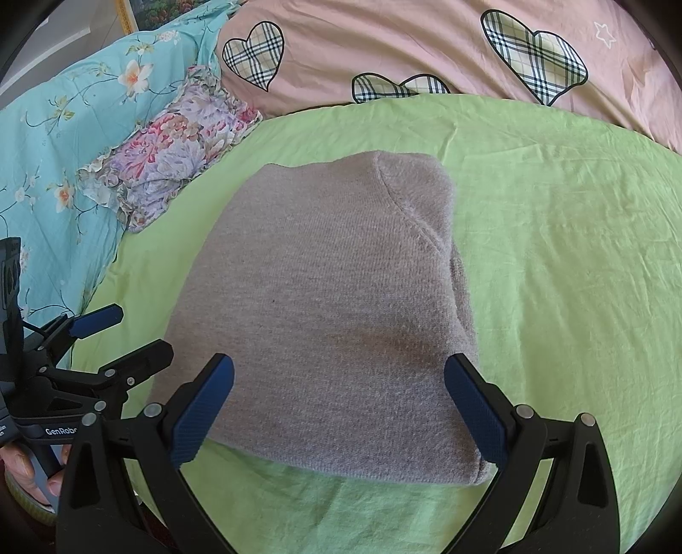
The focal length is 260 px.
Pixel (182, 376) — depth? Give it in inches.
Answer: The camera is 6.0 in from pixel (182, 376).
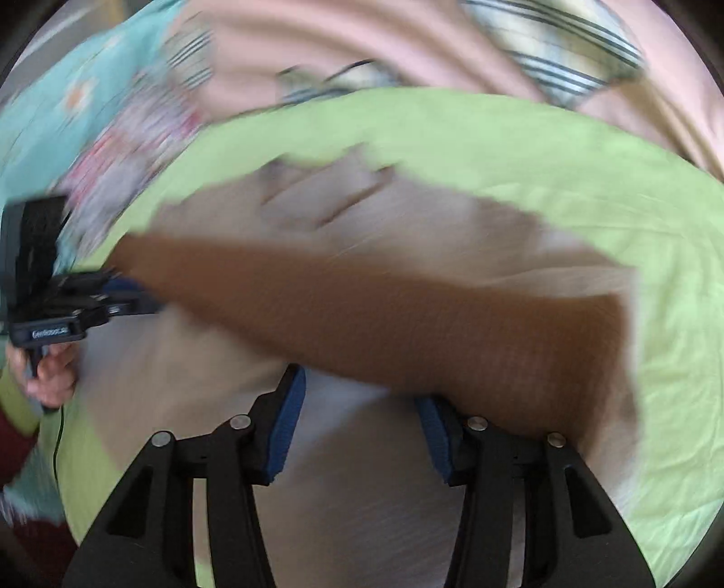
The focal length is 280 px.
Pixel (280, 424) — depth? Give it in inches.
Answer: The camera is 3.2 in from pixel (280, 424).
